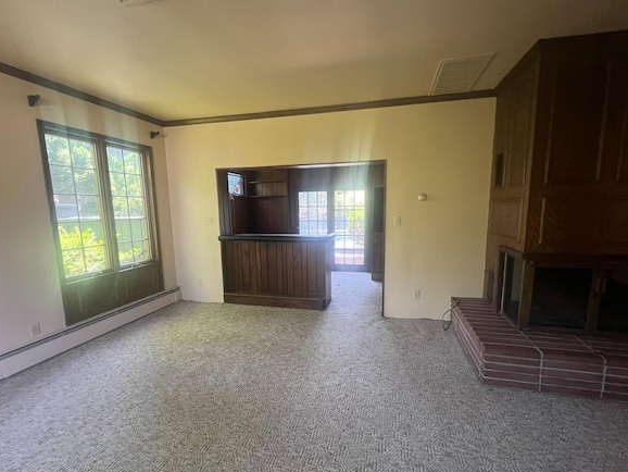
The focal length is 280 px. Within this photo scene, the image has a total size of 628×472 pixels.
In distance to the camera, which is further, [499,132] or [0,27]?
[499,132]

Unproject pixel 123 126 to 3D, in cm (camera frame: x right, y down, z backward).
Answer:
(-240, -137, -365)

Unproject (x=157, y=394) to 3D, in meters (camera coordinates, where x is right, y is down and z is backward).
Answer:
(-1.24, 1.26, -2.22)

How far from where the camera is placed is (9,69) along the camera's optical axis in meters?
2.56

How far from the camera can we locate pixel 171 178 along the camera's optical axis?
171 inches

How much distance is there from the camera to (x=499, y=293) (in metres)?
2.80

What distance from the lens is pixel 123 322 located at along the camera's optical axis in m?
3.60

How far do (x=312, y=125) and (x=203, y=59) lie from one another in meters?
1.52

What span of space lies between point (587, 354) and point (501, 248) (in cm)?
107

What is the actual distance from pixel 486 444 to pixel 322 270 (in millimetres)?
2648

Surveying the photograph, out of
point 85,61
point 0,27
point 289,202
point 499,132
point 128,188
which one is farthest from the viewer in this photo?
point 289,202

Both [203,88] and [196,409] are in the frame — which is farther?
[203,88]

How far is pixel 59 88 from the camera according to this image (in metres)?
2.95

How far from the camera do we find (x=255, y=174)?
250 inches

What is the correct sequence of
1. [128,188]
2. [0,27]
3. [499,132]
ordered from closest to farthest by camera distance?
[0,27], [499,132], [128,188]

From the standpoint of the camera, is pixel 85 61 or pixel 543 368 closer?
pixel 543 368

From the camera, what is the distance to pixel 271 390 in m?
2.22

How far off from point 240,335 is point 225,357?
0.48m

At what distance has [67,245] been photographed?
3.06 m

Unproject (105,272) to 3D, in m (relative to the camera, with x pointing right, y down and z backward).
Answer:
(-2.50, 0.45, -3.45)

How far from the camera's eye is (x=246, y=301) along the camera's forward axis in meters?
4.31

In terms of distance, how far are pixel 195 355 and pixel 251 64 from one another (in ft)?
9.18

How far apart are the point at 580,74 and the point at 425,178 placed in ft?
5.01
